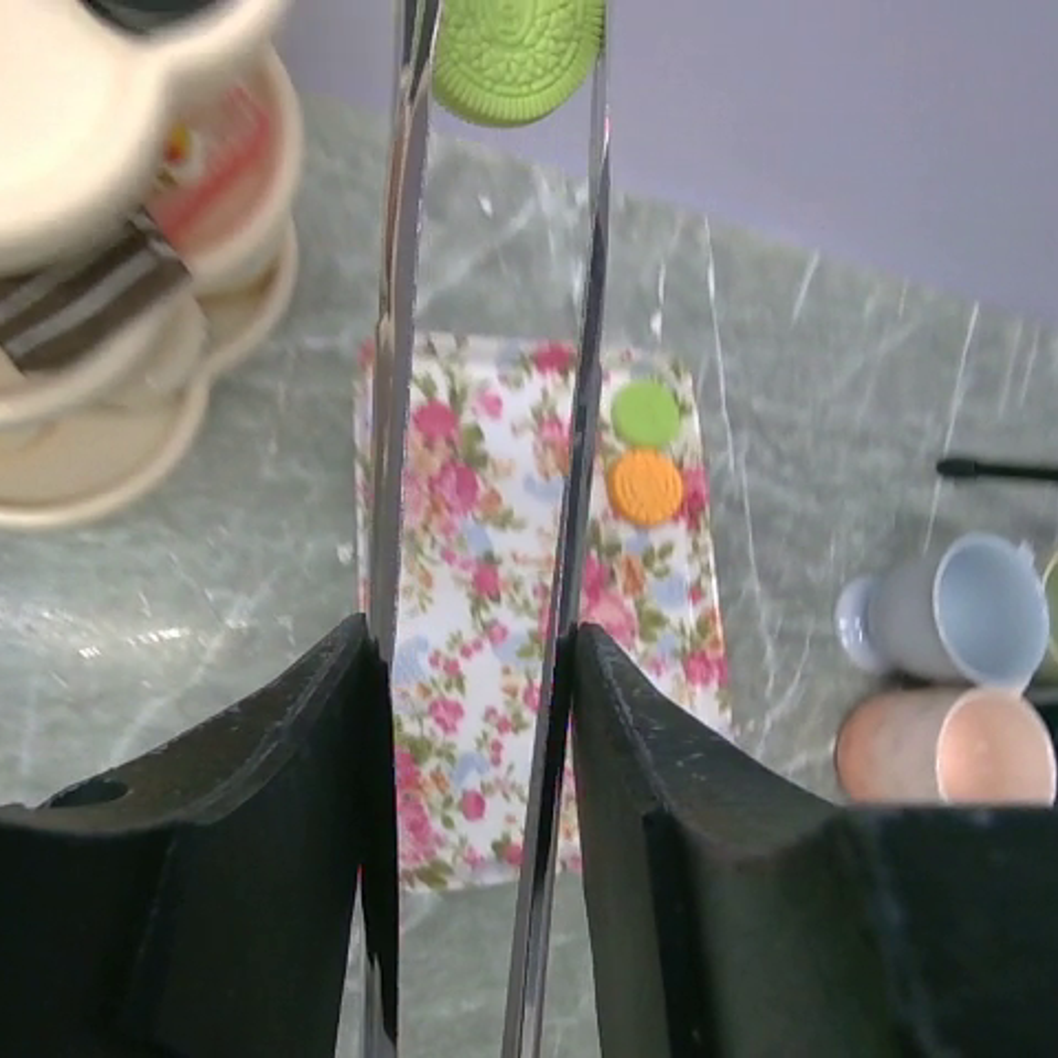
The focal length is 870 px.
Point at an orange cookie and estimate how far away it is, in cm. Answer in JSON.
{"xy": [644, 479], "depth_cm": 51.9}
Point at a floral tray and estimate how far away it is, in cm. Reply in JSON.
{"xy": [488, 430], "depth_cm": 50.2}
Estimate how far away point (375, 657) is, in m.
0.132
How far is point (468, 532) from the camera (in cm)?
48.6
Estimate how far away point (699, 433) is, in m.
0.556
